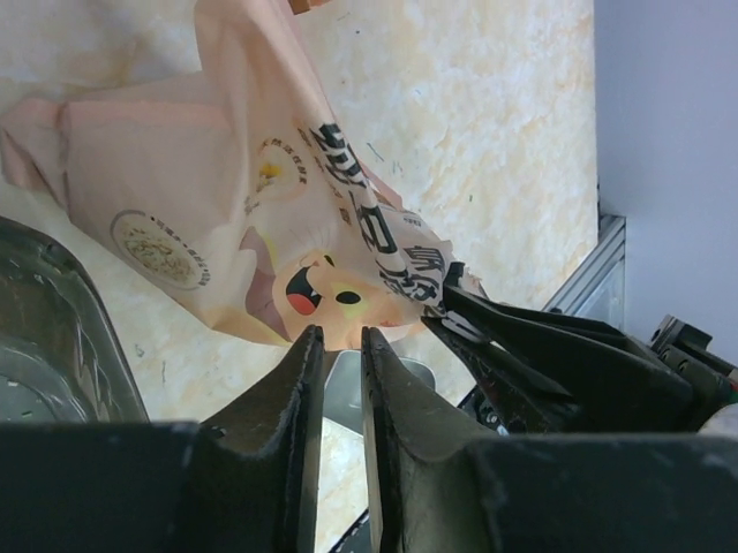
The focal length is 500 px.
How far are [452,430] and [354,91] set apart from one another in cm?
33.0

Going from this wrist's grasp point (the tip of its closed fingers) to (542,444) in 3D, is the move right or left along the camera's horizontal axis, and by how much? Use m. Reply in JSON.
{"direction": "right", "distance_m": 0.020}

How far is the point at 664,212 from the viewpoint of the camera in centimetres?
75.3

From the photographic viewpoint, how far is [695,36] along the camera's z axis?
1.956 feet

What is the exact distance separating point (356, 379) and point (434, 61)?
10.85 inches

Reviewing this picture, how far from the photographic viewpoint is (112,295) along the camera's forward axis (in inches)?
10.93

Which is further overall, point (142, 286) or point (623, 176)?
point (623, 176)

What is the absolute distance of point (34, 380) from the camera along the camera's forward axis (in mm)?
152

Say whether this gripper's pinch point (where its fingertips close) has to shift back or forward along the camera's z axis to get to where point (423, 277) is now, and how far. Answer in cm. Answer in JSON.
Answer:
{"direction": "forward", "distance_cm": 6.4}

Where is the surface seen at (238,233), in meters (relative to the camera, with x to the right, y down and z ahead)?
(-0.058, -0.019, 0.218)

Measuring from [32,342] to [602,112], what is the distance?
75.7 centimetres

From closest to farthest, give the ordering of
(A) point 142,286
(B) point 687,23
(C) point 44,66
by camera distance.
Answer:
(C) point 44,66
(A) point 142,286
(B) point 687,23

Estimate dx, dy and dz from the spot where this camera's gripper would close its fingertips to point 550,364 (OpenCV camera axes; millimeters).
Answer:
(72, 12, 31)

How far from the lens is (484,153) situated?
49.8 cm

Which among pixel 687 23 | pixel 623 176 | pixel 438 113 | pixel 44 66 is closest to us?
pixel 44 66

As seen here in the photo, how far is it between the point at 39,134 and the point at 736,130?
73.5 centimetres

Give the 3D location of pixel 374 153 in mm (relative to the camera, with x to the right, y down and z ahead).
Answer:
(4, -97, 394)

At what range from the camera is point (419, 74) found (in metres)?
0.406

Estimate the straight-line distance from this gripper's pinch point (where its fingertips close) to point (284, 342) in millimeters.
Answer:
131

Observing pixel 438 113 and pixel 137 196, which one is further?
pixel 438 113

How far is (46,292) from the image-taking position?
7.16 inches

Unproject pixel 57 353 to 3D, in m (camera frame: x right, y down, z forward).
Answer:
(-0.105, 0.026, 0.161)

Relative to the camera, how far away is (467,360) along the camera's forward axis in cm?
21.0

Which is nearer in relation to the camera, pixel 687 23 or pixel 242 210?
pixel 242 210

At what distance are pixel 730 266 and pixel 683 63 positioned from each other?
0.991 feet

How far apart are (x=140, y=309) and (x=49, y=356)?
14.2cm

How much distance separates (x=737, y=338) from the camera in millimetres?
792
